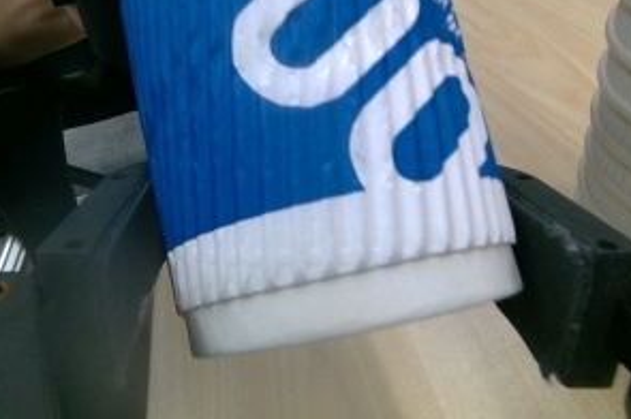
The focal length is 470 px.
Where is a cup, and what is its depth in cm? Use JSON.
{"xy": [339, 223], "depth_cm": 5.7}
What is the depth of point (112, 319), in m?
0.064
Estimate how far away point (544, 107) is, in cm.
25.5
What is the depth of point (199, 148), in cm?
6.3
